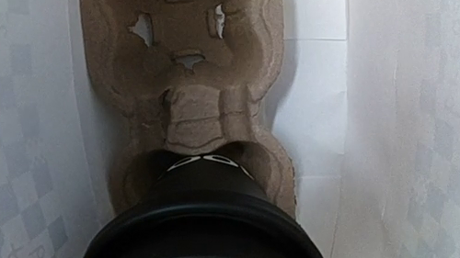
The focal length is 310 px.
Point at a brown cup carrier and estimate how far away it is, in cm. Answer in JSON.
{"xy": [189, 80], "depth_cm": 16.5}
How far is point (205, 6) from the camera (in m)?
0.185
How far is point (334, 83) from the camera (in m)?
0.200
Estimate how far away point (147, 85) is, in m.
0.169
